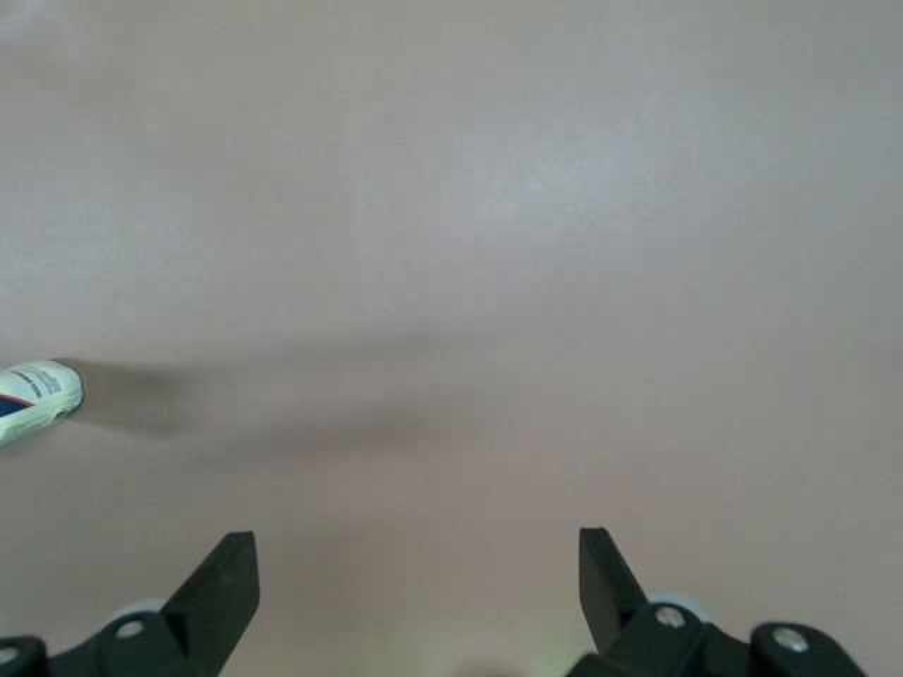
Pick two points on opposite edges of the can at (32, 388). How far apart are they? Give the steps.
Actual size ~ 7.4 cm
Endpoints: (24, 362), (45, 427)
Size in pixels = sqrt((45 - 24)**2 + (427 - 362)**2) = 68 px
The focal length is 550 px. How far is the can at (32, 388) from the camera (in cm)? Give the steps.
Distance from the camera = focal length * actual size / size in pixels = 550 * 7.4 / 68 = 59.9 cm
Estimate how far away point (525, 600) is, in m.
0.679
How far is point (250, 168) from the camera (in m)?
0.600
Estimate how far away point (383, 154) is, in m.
0.596
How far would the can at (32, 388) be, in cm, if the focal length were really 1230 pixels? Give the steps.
Distance from the camera = focal length * actual size / size in pixels = 1230 * 7.4 / 68 = 133.9 cm
